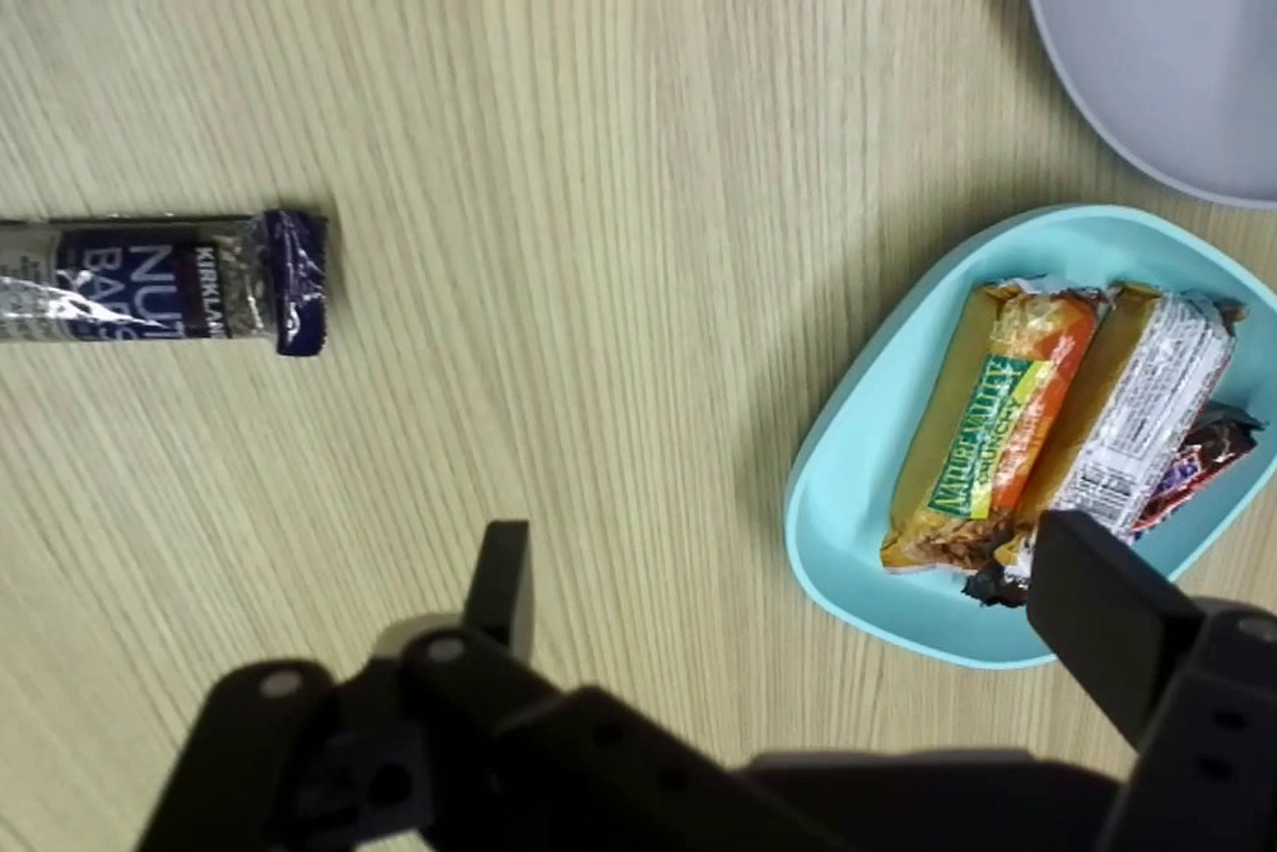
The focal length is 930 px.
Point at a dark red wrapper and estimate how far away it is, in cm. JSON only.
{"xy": [1206, 454], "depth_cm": 36.2}
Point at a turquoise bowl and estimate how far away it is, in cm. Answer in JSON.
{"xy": [847, 485], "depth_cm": 37.4}
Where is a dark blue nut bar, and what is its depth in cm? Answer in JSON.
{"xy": [129, 280], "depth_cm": 27.3}
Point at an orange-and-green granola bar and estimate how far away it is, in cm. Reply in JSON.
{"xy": [988, 433], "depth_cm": 33.8}
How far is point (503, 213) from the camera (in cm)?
30.2
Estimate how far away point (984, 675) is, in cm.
45.2
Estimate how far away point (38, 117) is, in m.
0.267
